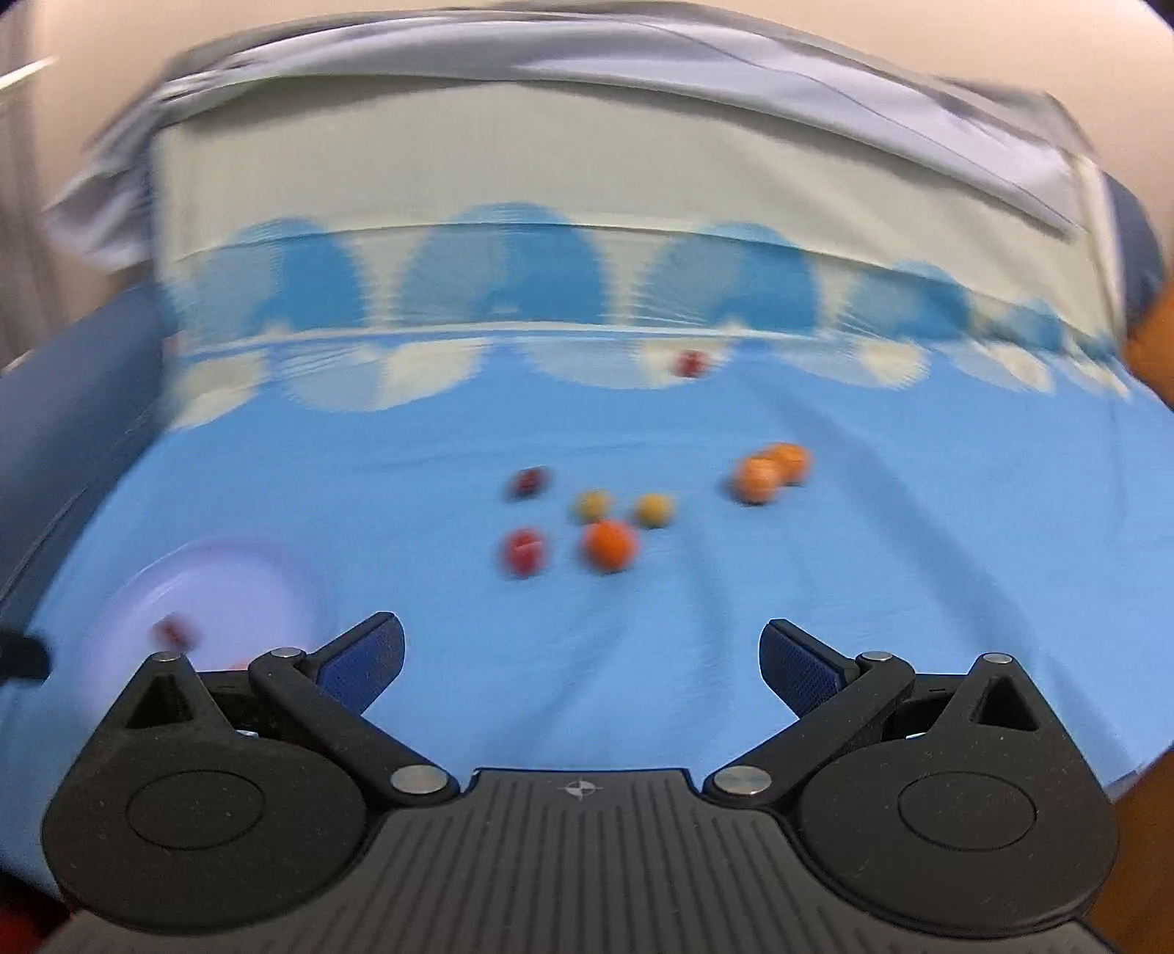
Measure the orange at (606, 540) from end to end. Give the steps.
Physical size ≈ 3.7 cm
Opposite edges: (590, 524), (629, 563)
Apparent size = √((629 − 590)² + (563 − 524)²) = 55 px
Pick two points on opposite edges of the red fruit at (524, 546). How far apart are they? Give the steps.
Physical size ≈ 3.3 cm
Opposite edges: (524, 529), (524, 577)
Apparent size = 577 − 529 = 48 px
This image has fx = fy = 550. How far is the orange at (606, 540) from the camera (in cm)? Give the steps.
Distance from the camera = focal length × physical size / apparent size = 550 × 3.7 / 55 = 37.0 cm
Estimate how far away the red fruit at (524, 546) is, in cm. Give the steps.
Distance from the camera = focal length × physical size / apparent size = 550 × 3.3 / 48 = 37.8 cm
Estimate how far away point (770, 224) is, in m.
0.627
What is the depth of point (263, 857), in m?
0.039
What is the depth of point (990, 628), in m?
0.300
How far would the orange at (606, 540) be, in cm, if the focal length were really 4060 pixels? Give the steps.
Distance from the camera = focal length × physical size / apparent size = 4060 × 3.7 / 55 = 273.1 cm
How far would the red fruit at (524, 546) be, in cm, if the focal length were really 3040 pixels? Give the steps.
Distance from the camera = focal length × physical size / apparent size = 3040 × 3.3 / 48 = 209.0 cm
